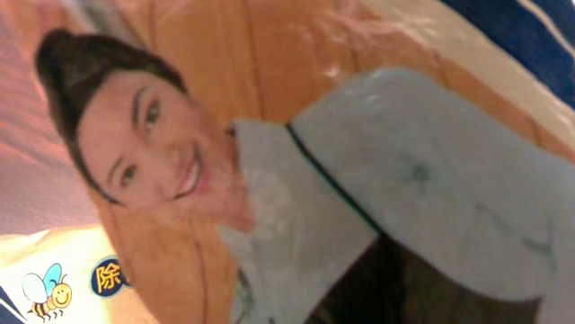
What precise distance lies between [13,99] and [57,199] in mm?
90

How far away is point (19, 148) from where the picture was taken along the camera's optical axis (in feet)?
0.800

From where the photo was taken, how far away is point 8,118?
0.792ft

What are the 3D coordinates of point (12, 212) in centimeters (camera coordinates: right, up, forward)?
(-23.3, -4.2, 24.2)

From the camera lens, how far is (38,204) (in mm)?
249

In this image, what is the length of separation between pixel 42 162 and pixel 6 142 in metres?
0.029

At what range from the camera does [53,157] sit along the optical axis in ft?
0.830

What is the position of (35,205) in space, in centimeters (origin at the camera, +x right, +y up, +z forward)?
(-21.9, -3.7, 24.8)

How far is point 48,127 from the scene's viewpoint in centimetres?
25.2

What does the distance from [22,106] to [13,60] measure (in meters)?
0.038

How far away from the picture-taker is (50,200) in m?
0.252

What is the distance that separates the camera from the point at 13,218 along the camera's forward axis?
0.242 m

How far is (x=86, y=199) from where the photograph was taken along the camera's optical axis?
0.263m

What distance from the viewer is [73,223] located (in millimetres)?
259

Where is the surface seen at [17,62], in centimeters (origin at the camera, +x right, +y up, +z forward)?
(-23.0, 8.4, 24.4)
